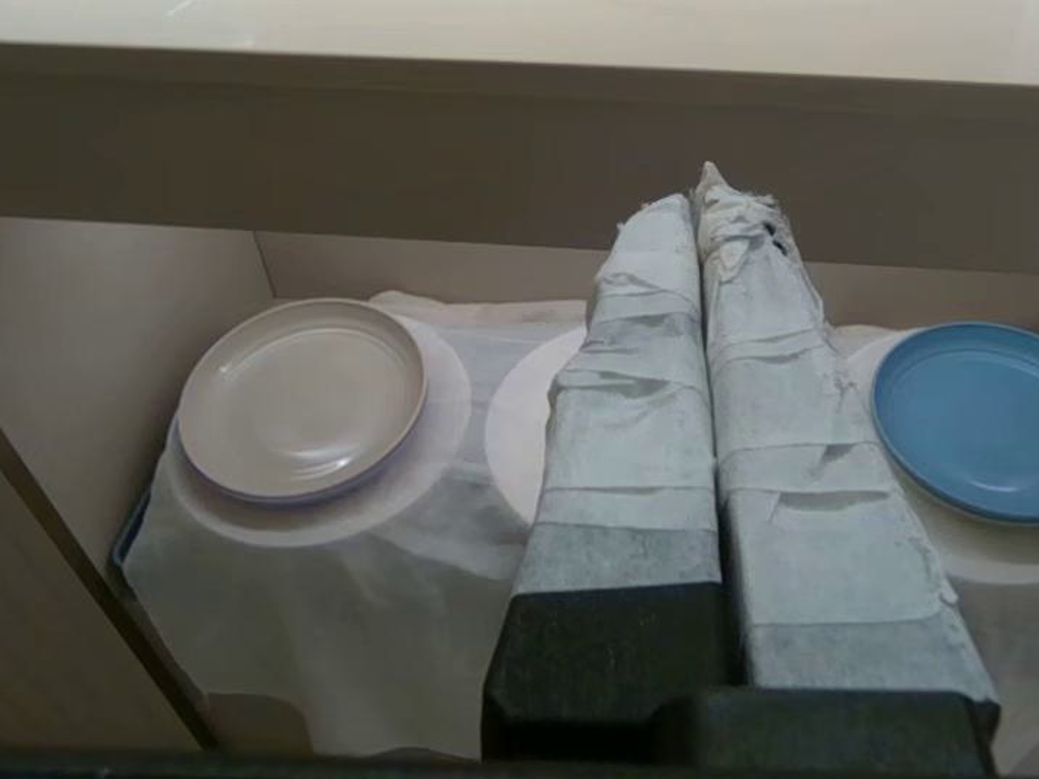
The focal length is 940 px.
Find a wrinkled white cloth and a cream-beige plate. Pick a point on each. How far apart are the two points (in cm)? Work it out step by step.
Wrinkled white cloth: at (341, 585), depth: about 67.3 cm
Cream-beige plate: at (299, 419), depth: about 74.2 cm
Offset across the image: about 12.1 cm
Depth offset = 74.2 - 67.3 = 6.9 cm
Total distance = sqrt(offset across the image^2 + depth offset^2) = sqrt(12.1^2 + 6.9^2) = 13.9 cm
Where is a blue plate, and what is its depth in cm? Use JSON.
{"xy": [1001, 419], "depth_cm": 74.2}
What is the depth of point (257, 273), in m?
0.894
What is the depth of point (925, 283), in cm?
86.1
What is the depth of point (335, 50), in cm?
36.2
